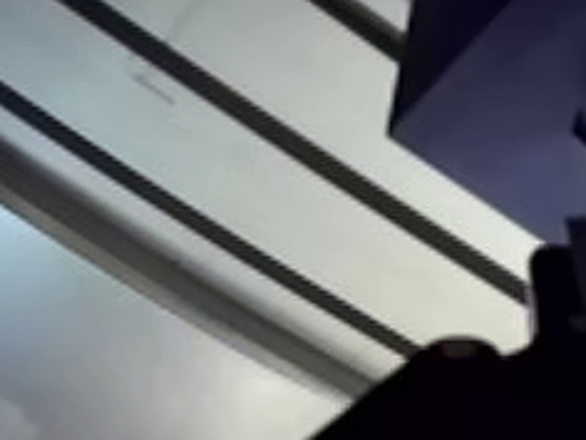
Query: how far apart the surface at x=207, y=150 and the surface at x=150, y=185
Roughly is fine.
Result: 33 millimetres
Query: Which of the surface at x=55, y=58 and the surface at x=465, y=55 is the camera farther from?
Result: The surface at x=55, y=58
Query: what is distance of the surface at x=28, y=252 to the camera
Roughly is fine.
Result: 343 millimetres
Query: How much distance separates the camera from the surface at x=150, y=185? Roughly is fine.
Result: 338 millimetres
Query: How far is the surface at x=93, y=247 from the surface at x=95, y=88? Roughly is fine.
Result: 62 millimetres
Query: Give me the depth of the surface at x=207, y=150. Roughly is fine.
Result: 316 millimetres
